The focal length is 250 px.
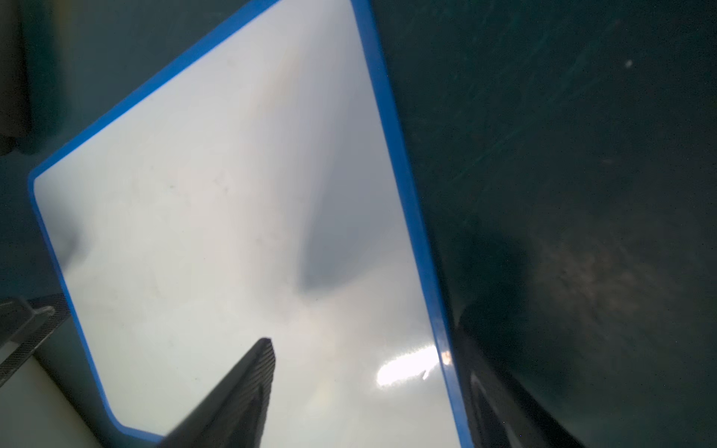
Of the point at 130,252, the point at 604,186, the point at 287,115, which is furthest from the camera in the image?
the point at 130,252

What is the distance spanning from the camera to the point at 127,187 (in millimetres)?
140

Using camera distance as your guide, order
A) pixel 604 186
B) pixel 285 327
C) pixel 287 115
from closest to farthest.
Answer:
1. pixel 604 186
2. pixel 287 115
3. pixel 285 327

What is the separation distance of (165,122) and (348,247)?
0.348ft

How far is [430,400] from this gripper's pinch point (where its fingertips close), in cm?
3.4

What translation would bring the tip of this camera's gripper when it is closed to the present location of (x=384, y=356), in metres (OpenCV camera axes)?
(0.010, 0.004, 0.008)

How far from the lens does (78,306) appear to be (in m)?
0.186

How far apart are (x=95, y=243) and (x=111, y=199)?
3.8cm

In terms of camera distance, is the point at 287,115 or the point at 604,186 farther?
the point at 287,115

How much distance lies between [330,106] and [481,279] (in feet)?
0.254

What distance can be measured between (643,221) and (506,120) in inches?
1.71

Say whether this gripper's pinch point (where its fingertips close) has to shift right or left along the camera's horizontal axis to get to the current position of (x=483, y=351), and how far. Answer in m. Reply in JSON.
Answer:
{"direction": "right", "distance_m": 0.041}

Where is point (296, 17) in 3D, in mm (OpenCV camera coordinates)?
(-22, -66, 91)

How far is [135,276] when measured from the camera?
6.00 inches

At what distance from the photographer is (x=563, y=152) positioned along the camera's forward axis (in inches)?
2.79

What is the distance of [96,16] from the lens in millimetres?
127

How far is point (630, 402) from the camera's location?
0.249 feet

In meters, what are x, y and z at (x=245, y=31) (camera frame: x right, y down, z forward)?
(-0.044, -0.067, 0.099)

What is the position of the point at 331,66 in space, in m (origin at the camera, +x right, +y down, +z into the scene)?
(-0.010, -0.049, 0.090)

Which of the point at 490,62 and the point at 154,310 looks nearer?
the point at 490,62

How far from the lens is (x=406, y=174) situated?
0.087 metres

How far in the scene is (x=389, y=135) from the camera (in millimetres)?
87

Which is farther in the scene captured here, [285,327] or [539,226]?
[285,327]

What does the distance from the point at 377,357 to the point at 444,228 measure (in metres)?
0.059

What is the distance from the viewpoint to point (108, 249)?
157 mm

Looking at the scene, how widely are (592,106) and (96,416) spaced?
37.4 centimetres

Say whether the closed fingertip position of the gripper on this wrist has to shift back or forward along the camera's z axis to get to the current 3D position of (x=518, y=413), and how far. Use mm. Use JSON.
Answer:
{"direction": "back", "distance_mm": 34}
